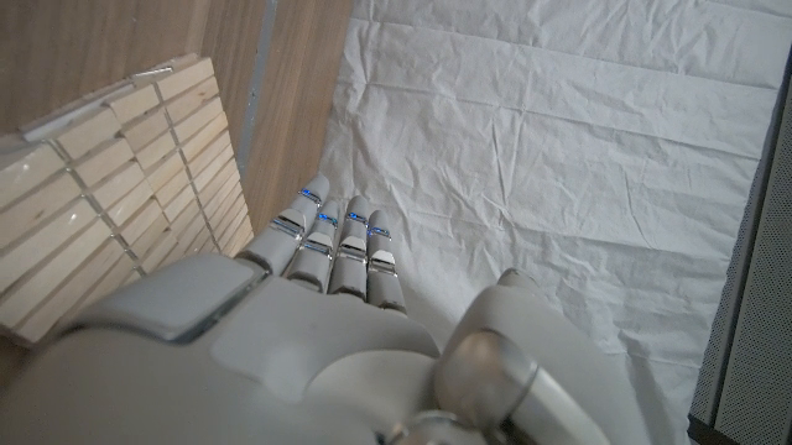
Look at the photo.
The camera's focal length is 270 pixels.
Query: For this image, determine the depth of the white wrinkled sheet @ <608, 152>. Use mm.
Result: 522
